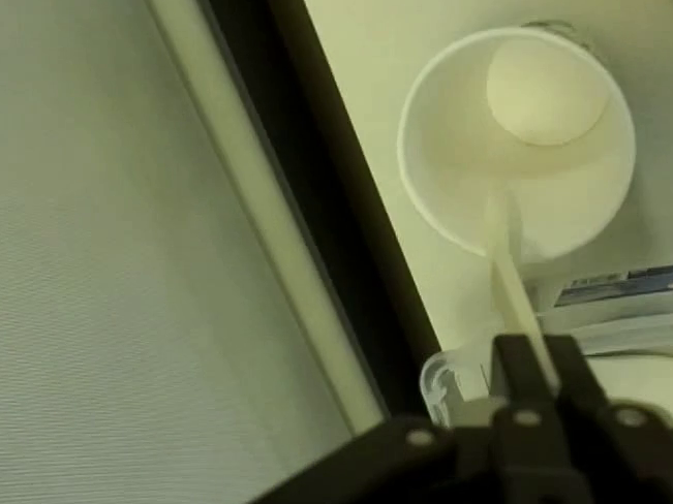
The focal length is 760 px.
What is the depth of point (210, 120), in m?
0.45
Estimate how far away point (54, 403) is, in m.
0.33
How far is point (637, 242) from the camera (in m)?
0.41
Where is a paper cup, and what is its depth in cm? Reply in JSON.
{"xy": [459, 152], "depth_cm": 34.0}
